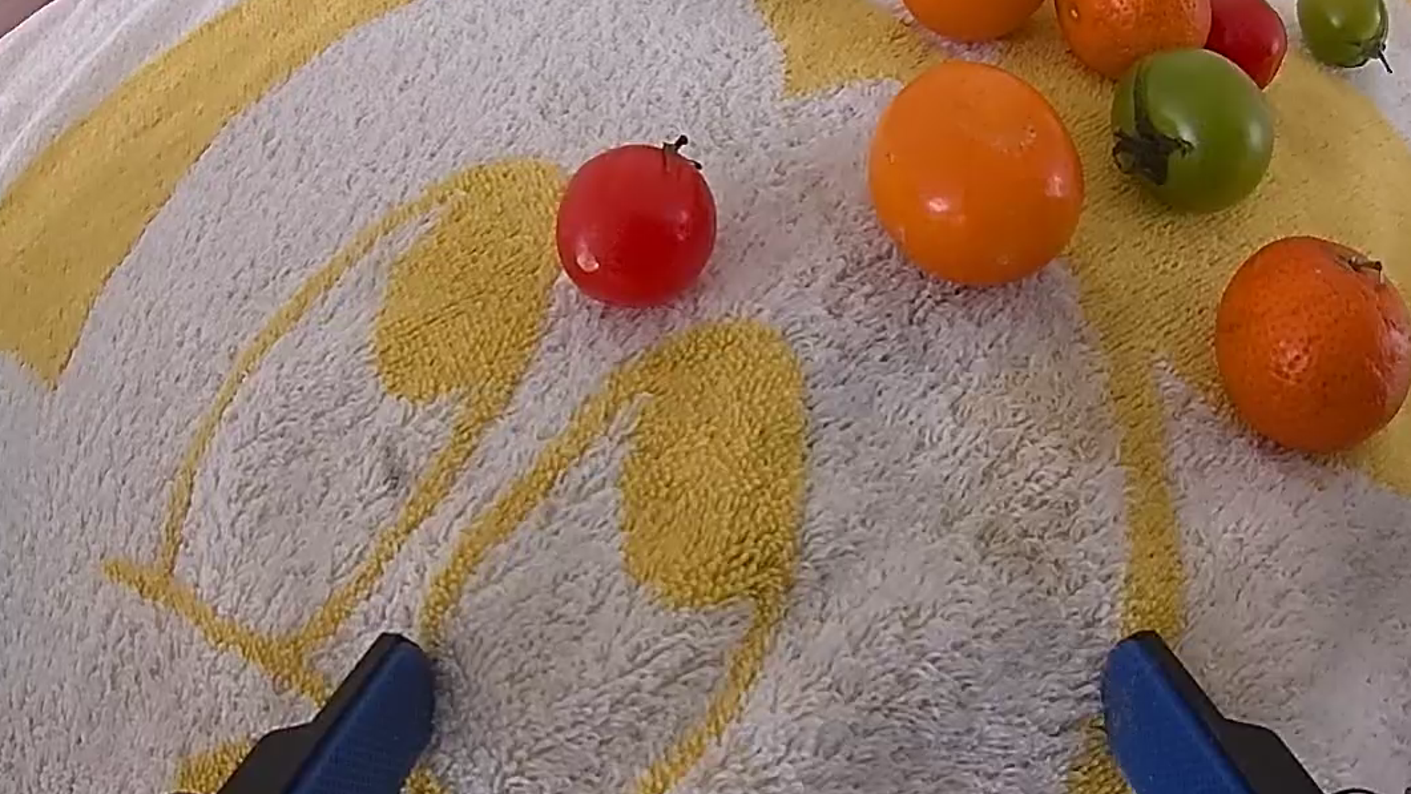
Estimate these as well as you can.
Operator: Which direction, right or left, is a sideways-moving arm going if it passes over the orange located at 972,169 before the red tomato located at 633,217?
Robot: Left.
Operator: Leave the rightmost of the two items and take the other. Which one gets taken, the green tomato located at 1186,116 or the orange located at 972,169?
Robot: The orange.
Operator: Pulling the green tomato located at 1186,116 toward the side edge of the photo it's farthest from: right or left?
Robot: Left.
